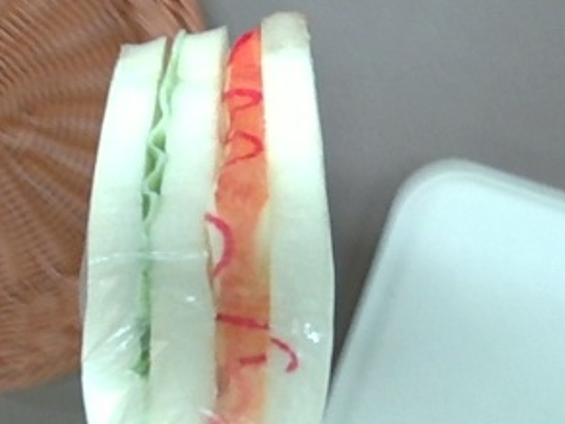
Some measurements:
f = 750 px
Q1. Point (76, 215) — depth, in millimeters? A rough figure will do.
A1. 415 millimetres

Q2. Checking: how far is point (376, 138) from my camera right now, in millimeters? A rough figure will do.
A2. 415 millimetres

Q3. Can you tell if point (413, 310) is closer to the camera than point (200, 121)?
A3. no

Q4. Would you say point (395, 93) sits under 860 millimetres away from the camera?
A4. yes

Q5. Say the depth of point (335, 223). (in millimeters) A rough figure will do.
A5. 423 millimetres

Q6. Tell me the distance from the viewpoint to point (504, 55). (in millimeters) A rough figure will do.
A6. 405 millimetres

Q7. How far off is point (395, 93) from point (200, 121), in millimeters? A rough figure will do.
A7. 250 millimetres

